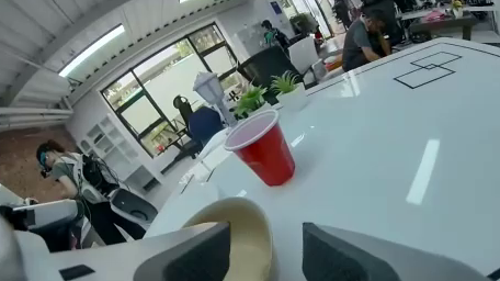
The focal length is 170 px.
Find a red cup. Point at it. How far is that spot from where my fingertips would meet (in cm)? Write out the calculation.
Where the fingertips would meet: at (254, 222), depth ≈ 10.7 cm
Red cup: at (256, 141), depth ≈ 16.7 cm
Forward = object depth - fingertip depth = 16.7 - 10.7 = 6.0 cm
Right of the fingertips ≈ -0.2 cm
Down from the fingertips ≈ -5.6 cm
Straight-line distance = √(forward² + right² + down²) = √(6.0² + (-0.2)² + (-5.6)²) = 8.2 cm
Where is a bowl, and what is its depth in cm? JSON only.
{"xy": [250, 242], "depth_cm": 15.3}
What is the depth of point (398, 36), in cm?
156.6
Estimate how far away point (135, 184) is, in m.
3.298
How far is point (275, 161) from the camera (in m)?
0.190
